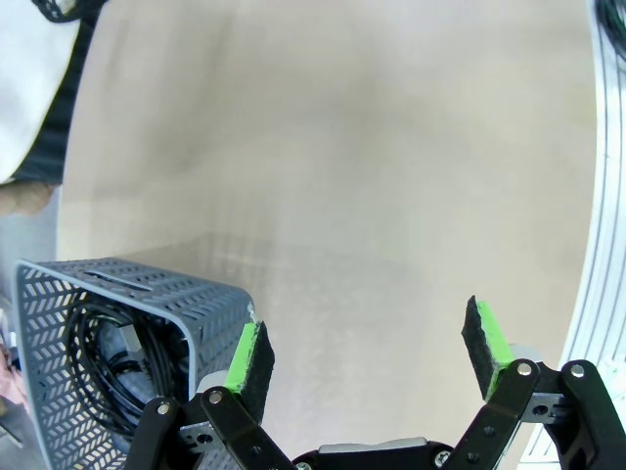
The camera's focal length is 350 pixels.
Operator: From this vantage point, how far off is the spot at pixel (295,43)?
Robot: 30.3 centimeters, roughly.
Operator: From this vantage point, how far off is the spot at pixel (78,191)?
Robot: 37.3 centimeters, roughly.
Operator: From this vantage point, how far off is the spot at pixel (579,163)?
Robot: 25.7 centimeters, roughly.
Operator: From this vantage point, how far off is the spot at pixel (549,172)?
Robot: 26.5 centimeters, roughly.
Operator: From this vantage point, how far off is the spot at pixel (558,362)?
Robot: 27.3 centimeters, roughly.
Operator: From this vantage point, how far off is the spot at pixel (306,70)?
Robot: 30.4 centimeters, roughly.
